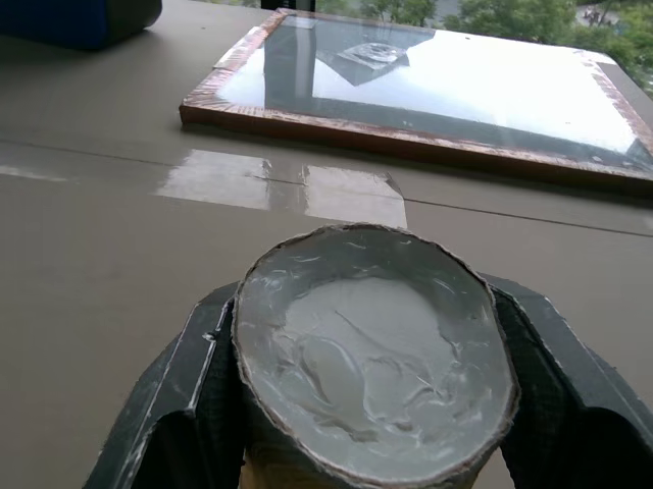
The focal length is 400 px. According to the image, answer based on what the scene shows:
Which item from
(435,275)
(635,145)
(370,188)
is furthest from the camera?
(635,145)

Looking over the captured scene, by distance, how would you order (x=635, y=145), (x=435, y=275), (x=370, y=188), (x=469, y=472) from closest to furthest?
(x=469, y=472)
(x=435, y=275)
(x=370, y=188)
(x=635, y=145)

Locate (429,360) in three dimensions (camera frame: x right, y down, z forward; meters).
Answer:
(0.019, 0.020, 0.072)

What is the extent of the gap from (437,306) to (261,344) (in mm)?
35

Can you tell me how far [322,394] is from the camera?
0.067 m

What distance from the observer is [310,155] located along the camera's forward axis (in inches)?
11.23

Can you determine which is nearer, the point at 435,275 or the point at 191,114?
the point at 435,275

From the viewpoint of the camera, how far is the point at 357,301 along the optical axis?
0.263ft

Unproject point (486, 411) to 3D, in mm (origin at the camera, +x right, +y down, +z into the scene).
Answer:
(27, 27, 66)

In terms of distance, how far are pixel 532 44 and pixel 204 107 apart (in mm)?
457

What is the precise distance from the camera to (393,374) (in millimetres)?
71

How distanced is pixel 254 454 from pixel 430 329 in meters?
0.039

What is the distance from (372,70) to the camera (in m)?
0.409

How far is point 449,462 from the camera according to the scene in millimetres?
61

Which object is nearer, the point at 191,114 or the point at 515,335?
the point at 515,335

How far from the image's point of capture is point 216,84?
1.114ft

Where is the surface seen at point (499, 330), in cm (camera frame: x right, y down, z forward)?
(3.3, 1.5, 7.3)

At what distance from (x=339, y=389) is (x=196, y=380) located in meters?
0.023

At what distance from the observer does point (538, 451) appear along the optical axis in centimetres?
6.6

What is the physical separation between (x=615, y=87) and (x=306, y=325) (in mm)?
515

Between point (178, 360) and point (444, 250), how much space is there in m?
0.056

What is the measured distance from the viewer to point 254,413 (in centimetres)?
6.6

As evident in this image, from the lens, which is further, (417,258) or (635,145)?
(635,145)
